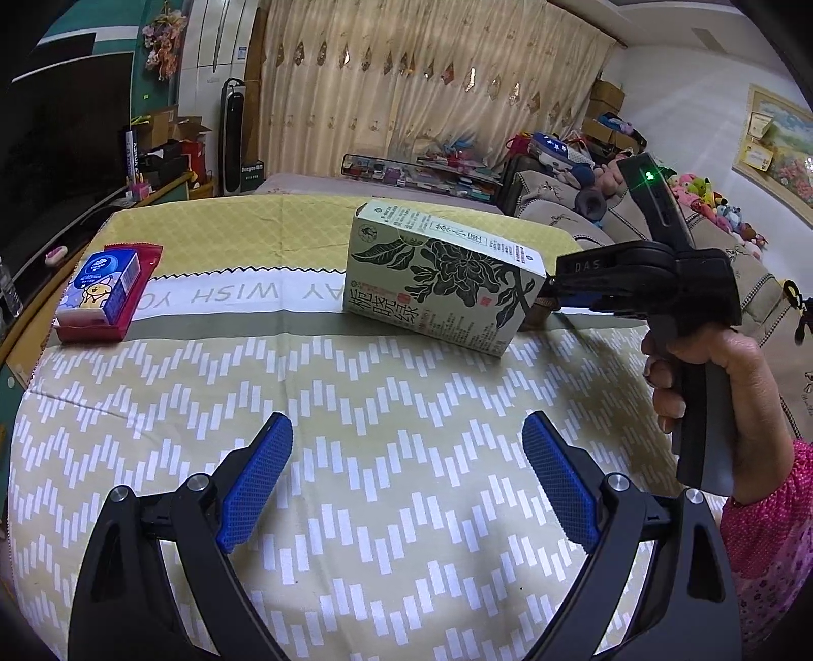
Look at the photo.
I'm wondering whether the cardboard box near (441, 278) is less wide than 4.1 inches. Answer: yes
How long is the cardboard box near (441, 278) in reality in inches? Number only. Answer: 4.6
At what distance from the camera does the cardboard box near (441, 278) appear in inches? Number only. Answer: 7.2
